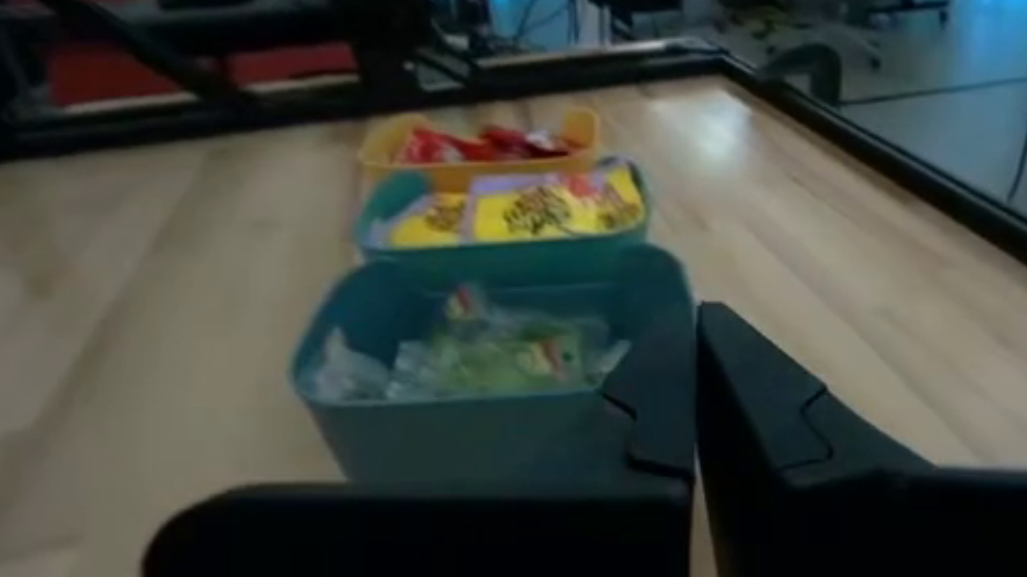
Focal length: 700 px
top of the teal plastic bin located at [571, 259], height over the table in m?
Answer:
approximately 0.057 meters
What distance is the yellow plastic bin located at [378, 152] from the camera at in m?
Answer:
approximately 0.476 meters
